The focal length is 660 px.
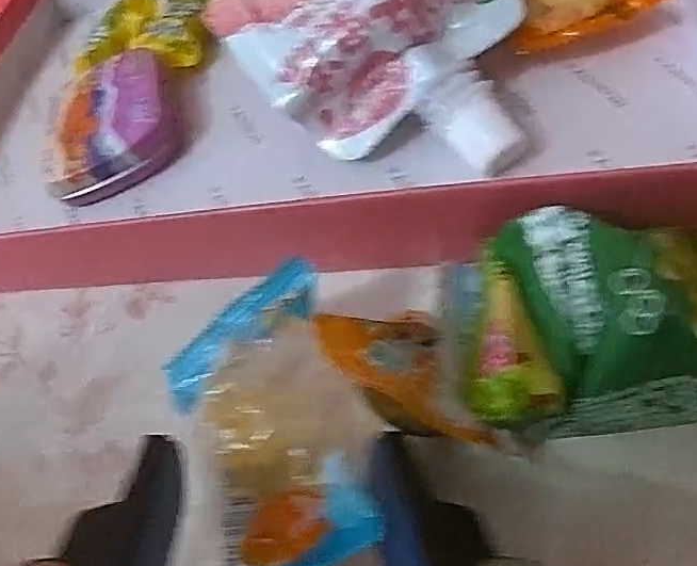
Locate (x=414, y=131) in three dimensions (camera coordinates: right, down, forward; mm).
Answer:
(18, -41, 176)

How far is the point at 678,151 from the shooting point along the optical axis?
150 millimetres

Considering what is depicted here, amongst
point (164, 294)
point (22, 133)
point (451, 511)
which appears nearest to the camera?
point (451, 511)

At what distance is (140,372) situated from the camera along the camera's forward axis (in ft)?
0.52

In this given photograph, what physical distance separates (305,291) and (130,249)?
5.6cm

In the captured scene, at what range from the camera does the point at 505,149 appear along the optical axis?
0.15 metres

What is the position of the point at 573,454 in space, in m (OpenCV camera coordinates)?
(0.044, 0.033, 0.120)

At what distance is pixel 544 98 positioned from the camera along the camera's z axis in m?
0.17

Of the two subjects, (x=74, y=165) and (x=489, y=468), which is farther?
(x=74, y=165)

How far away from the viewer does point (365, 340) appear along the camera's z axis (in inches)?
4.78

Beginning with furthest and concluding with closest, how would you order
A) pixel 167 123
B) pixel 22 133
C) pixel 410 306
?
pixel 22 133, pixel 167 123, pixel 410 306

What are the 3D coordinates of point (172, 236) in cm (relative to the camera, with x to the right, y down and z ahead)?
(-4.1, -1.1, 14.9)

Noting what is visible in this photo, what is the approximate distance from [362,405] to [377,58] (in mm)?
90

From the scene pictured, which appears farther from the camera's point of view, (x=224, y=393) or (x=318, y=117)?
(x=318, y=117)

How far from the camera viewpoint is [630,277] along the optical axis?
0.09 metres

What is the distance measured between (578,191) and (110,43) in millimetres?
188

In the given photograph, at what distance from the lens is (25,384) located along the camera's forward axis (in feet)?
0.55

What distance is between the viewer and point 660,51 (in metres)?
0.17

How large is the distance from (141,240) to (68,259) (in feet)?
0.10

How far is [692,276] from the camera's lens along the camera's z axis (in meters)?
0.09

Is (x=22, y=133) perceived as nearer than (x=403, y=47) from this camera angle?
No

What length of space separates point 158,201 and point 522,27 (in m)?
0.12

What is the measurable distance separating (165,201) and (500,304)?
0.12 meters
